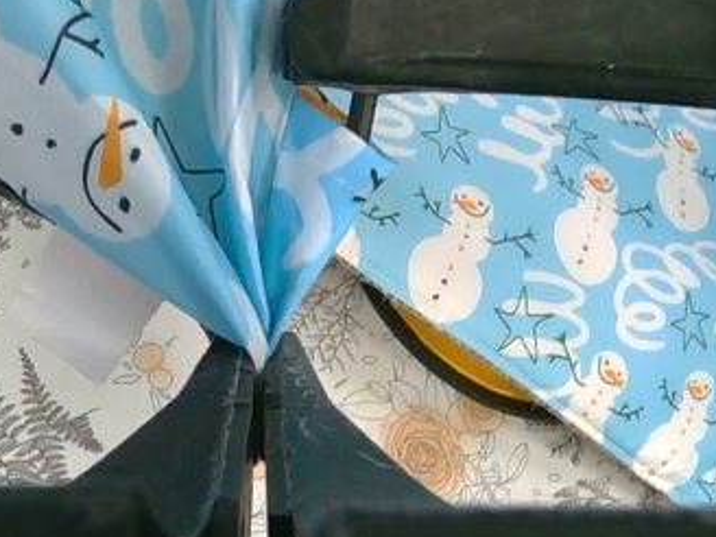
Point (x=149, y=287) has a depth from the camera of 12.0 centimetres.
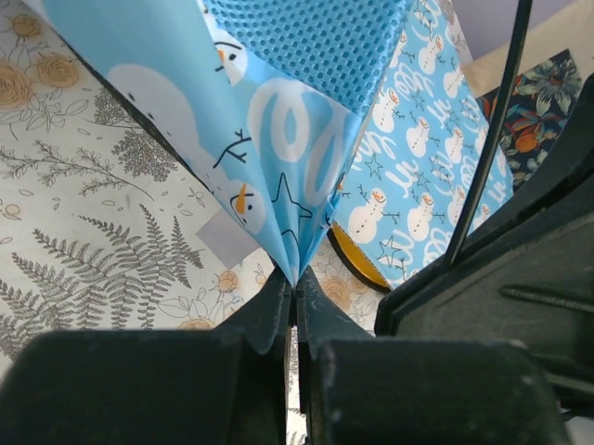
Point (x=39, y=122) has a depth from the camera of 26.3 centimetres.
